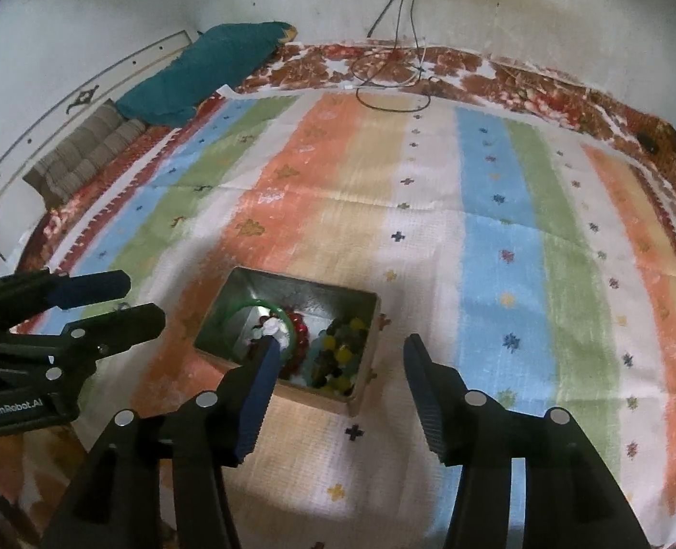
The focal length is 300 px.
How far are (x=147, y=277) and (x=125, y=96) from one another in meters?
0.78

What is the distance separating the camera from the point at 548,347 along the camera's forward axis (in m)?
0.25

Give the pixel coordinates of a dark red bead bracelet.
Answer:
(300, 330)

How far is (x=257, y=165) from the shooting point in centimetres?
46.7

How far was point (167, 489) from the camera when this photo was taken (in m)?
0.18

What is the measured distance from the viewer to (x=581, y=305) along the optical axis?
0.27 m

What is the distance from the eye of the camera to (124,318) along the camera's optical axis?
0.345 ft

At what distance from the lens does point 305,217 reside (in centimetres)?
38.4

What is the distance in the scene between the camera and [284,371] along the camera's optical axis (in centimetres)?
26.5

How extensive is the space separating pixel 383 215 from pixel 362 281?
0.345 ft

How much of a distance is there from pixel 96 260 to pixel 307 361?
0.40m

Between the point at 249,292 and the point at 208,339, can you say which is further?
the point at 249,292

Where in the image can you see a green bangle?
(246,304)

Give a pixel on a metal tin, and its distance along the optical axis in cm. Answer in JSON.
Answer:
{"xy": [362, 304], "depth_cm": 25.1}

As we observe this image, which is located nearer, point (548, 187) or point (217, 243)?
point (217, 243)

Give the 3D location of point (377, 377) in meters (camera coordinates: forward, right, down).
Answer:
(0.256, 0.035, 0.094)

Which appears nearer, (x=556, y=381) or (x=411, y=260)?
(x=556, y=381)

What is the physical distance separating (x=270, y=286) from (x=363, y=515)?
221 mm

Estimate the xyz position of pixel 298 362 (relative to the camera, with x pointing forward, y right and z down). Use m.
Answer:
(0.271, -0.037, 0.083)

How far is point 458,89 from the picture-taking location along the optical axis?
2.037 feet
